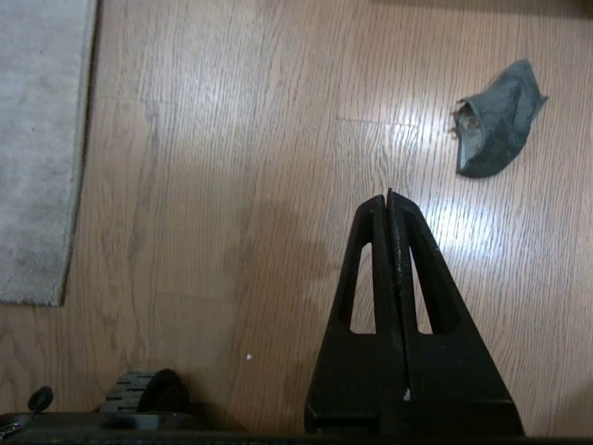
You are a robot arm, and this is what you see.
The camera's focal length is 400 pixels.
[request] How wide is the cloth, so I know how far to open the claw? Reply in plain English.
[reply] Measured across, the cloth comes to 14.9 cm.
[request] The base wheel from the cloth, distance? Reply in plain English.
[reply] The distance of the base wheel from the cloth is about 59.0 cm.
